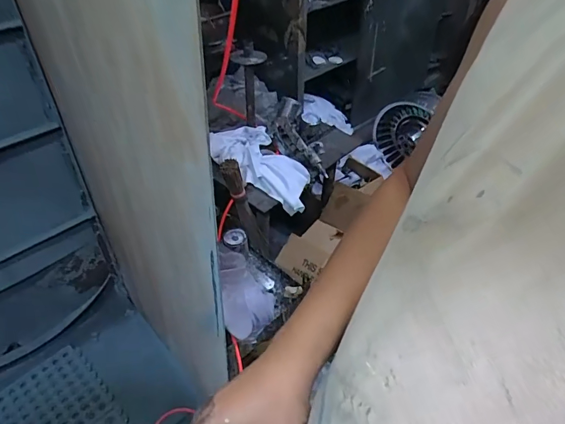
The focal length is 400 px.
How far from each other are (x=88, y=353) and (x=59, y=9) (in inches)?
45.23

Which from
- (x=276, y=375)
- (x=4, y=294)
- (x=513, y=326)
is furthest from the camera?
(x=4, y=294)

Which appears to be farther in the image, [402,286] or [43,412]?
[43,412]

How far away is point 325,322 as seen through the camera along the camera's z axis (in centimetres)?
35.8

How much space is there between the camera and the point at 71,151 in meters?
1.000

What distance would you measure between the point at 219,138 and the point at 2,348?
3.116 ft

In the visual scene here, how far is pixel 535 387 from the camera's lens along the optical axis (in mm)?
157

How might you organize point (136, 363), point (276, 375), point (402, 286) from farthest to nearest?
point (136, 363), point (276, 375), point (402, 286)

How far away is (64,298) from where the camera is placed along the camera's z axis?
1325 millimetres

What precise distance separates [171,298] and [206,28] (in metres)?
0.996

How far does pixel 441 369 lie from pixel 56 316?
4.694ft

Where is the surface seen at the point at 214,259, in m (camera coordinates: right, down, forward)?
(-0.111, 0.077, 0.655)

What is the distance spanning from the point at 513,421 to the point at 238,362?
91.1 centimetres

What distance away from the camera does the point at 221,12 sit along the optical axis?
147.2 centimetres

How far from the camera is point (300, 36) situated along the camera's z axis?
1.766m

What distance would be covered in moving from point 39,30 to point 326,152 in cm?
88.4

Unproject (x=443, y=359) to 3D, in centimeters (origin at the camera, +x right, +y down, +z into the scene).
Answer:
(8.0, 7.4, 20.0)

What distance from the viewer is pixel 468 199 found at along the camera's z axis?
0.202 metres

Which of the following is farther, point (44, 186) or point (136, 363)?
point (136, 363)

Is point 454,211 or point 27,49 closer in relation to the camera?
point 454,211

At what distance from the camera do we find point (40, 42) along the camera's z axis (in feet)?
2.476

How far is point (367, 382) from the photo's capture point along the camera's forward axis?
24.8 centimetres

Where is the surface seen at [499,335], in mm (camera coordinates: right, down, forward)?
(96, 55, 177)
